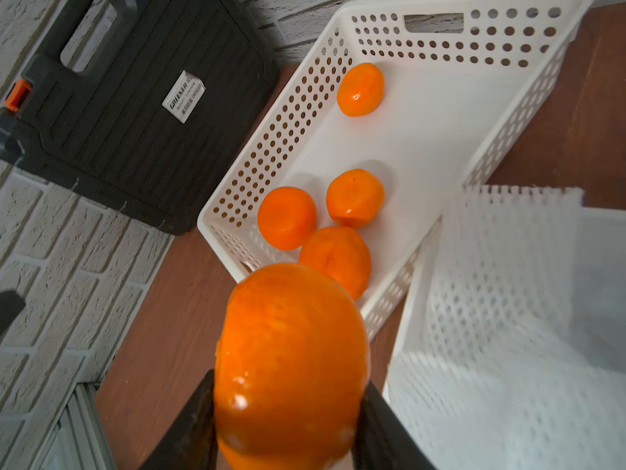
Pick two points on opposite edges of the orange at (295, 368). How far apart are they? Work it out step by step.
Actual size ≈ 4.5 cm
Endpoints: (215, 368), (369, 368)
Size in the image = 369 − 215 = 154 px
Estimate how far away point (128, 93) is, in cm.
36.4
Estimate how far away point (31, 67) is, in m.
0.307
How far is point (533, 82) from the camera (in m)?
0.189
